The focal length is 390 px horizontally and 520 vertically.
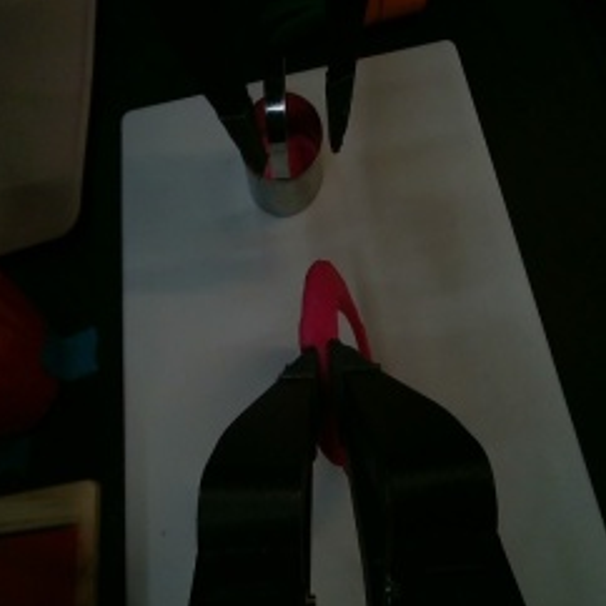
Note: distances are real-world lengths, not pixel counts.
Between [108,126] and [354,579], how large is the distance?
1.133 ft

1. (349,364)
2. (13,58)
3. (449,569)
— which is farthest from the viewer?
(13,58)

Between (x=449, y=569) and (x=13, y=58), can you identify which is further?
(x=13, y=58)

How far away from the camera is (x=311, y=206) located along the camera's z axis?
0.314 m

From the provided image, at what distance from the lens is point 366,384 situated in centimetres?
10.4

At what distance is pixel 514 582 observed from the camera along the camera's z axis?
6.5 cm

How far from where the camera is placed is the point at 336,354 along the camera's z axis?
0.424ft

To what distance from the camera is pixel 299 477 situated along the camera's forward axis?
7.3 cm

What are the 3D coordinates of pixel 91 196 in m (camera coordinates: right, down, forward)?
(-0.182, -0.069, 0.337)

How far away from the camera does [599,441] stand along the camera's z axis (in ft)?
0.843

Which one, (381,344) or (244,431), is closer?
(244,431)

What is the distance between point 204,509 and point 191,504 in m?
0.209

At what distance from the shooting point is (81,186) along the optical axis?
0.340 m

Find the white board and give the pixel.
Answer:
[186,279]

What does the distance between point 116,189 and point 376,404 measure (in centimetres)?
31.4

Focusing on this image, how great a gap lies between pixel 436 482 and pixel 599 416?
26.3 cm

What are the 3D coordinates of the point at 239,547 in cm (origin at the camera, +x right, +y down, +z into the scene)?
(-1.2, 3.3, 7.0)

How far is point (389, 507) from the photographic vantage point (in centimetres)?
7.2
